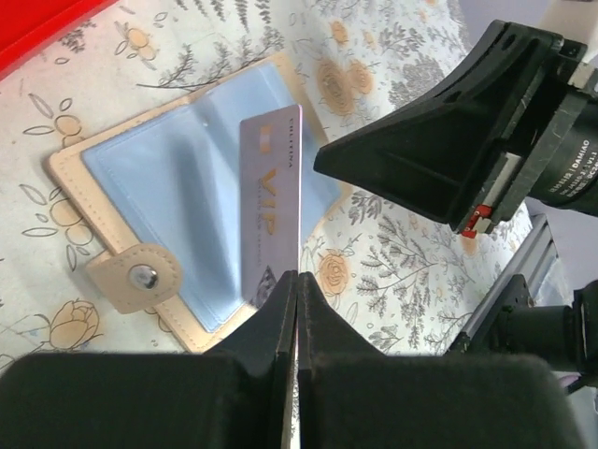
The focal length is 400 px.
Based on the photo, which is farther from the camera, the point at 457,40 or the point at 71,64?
the point at 457,40

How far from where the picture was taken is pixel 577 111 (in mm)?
172

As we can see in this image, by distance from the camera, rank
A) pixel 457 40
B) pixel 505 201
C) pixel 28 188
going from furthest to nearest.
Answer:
1. pixel 457 40
2. pixel 505 201
3. pixel 28 188

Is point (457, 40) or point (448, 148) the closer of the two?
point (448, 148)

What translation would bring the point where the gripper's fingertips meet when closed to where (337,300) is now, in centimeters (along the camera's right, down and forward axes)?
(2.5, 2.9, 11.0)

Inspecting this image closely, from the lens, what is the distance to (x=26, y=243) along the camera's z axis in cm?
14.8

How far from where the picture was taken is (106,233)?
16.4cm

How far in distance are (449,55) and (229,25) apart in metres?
0.35

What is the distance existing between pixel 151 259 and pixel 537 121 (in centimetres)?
18.8

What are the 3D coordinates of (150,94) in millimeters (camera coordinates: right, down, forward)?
(-72, -64, 197)

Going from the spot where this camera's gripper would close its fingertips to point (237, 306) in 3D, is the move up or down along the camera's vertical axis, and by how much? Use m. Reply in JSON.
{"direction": "down", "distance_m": 0.020}

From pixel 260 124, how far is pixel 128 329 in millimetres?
103

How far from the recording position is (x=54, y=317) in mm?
149

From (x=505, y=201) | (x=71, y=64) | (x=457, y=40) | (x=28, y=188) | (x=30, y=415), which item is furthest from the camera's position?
(x=457, y=40)

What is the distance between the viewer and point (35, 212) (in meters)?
0.15

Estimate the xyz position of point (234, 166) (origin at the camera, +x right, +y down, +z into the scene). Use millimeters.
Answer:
(-35, -31, 220)

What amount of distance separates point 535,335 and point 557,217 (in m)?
0.35

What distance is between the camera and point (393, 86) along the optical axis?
0.38 meters

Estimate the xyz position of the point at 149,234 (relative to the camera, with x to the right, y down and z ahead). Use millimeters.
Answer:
(-66, 4, 177)

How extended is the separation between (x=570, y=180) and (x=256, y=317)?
18.2 centimetres

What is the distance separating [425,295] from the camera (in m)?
0.34

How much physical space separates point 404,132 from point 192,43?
0.409 ft

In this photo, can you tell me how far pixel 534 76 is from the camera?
0.583 ft

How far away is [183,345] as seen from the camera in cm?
18.0

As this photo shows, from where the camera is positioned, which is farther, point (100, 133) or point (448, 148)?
point (448, 148)

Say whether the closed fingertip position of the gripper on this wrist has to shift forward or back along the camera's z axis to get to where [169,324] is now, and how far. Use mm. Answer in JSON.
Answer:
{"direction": "forward", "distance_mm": 27}

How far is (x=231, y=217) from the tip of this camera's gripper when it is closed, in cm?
7.3
